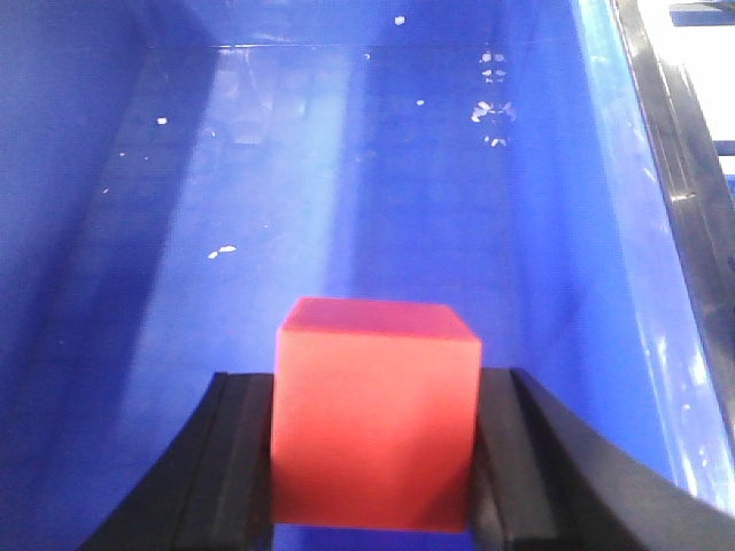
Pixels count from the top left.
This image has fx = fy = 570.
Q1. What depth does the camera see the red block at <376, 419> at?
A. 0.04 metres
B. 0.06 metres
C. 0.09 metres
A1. C

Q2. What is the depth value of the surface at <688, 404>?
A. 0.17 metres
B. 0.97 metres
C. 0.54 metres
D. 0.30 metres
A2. A

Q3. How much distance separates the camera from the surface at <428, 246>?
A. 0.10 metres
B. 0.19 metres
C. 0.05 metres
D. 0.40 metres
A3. D

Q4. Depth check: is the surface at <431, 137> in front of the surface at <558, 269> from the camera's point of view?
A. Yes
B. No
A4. B

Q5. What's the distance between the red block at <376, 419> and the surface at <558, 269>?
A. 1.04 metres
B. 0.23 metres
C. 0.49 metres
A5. B

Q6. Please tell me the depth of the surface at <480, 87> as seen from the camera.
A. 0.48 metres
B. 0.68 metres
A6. A

